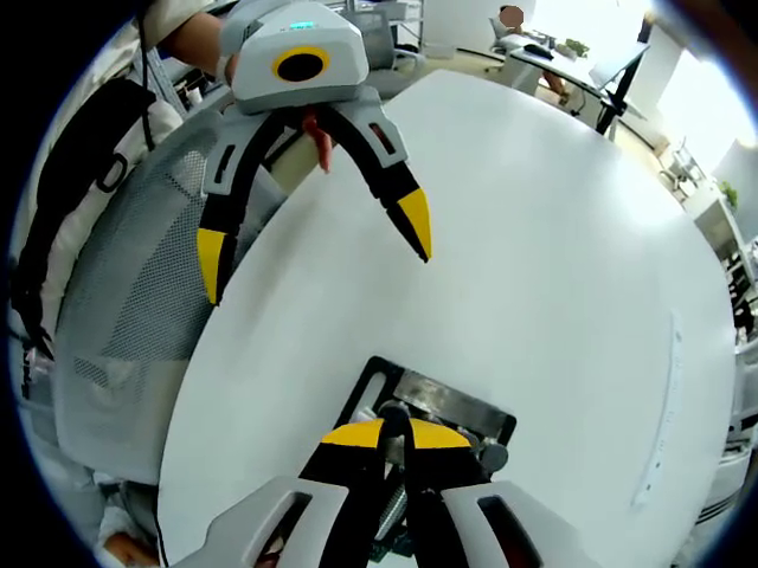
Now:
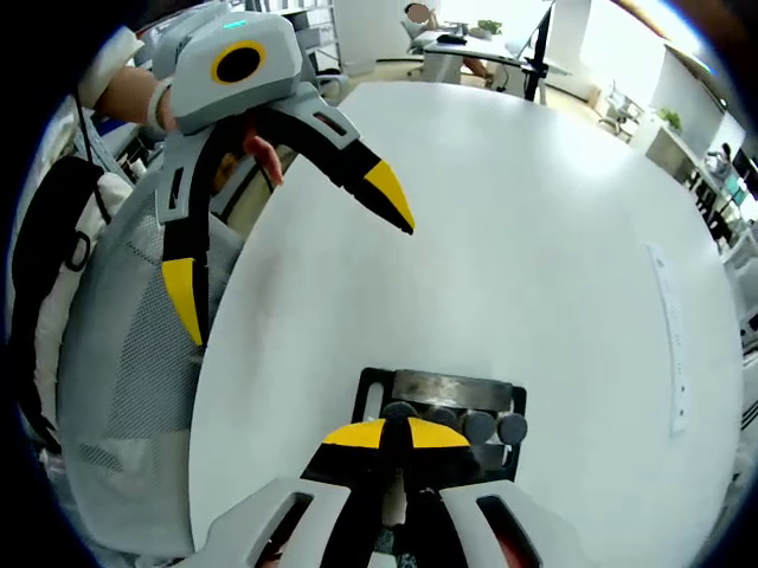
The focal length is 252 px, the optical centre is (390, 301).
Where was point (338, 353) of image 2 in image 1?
[350, 335]
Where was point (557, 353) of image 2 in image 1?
[555, 394]
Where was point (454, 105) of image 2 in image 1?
[523, 119]
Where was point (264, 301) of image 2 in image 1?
[290, 264]
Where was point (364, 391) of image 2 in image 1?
[367, 377]
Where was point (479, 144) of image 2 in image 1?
[539, 166]
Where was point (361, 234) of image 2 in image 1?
hidden
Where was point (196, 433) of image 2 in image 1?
[189, 374]
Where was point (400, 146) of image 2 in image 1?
[462, 145]
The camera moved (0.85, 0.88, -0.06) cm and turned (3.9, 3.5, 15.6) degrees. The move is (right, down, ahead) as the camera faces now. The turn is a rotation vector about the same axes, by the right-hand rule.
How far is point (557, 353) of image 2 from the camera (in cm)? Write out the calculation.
In image 1: (555, 394)
Lens distortion: too large to triangulate
Estimated depth ≈ 19.4 cm
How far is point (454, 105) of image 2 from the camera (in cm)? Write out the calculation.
In image 1: (523, 119)
Lens distortion: too large to triangulate
Estimated depth ≈ 38.6 cm
